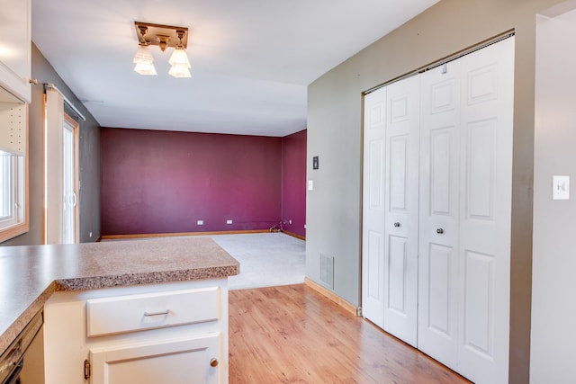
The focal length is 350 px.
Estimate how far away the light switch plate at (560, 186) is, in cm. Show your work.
Edges: (560, 175), (560, 200)
Actual size ≈ 11.9 cm
Size in the image = 200 - 175 = 25 px
Depth = focal length * actual size / size in the image = 350 * 11.9 / 25 = 166.6 cm
